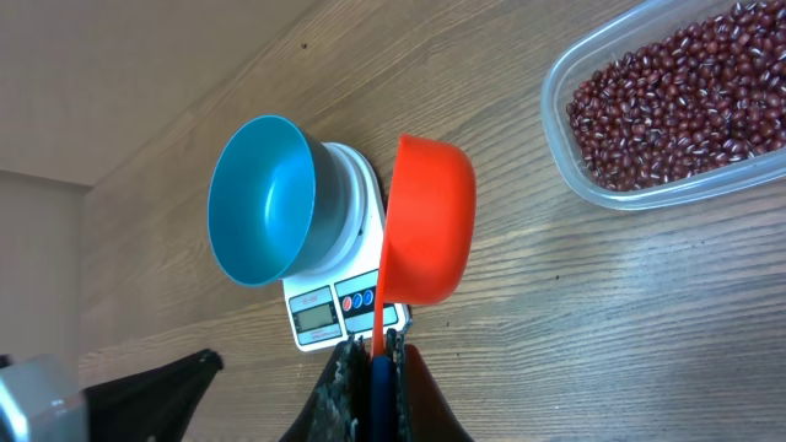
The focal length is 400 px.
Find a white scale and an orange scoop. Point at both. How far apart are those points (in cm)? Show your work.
White scale: pixel (328, 292), depth ≈ 42.6 cm
Orange scoop: pixel (430, 222), depth ≈ 12.0 cm
Offset across the image ≈ 11.0 cm
Depth offset = 42.6 − 12.0 = 30.6 cm
Total distance = √(offset across the image² + depth offset²) = √(11.0² + 30.6²) = 32.5 cm
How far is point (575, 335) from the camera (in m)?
0.30
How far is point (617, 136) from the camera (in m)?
0.27
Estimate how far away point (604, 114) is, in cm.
27.1
